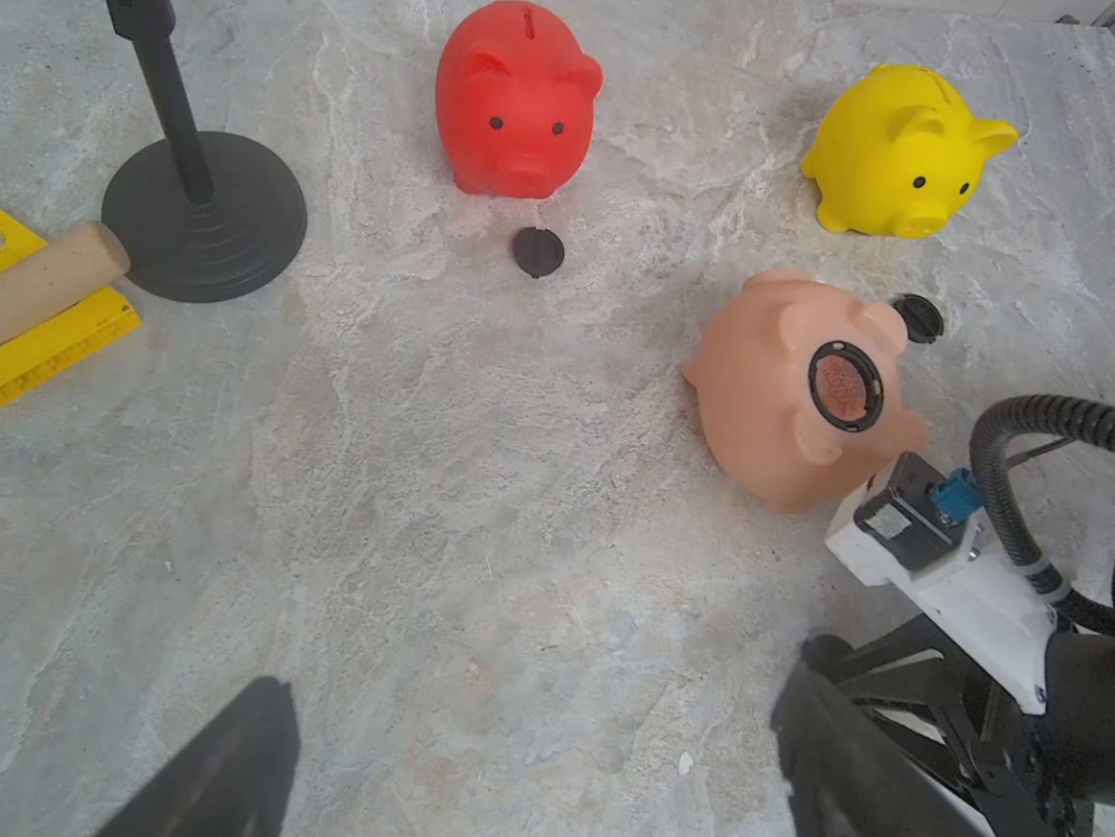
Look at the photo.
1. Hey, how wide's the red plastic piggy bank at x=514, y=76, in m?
Just about 0.095 meters.
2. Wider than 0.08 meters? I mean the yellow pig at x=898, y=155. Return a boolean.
True
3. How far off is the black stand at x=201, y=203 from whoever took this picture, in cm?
The black stand at x=201, y=203 sits about 37.1 centimeters away.
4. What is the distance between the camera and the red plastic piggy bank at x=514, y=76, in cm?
The camera is 36.9 centimeters from the red plastic piggy bank at x=514, y=76.
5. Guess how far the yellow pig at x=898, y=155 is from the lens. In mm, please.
430 millimeters.
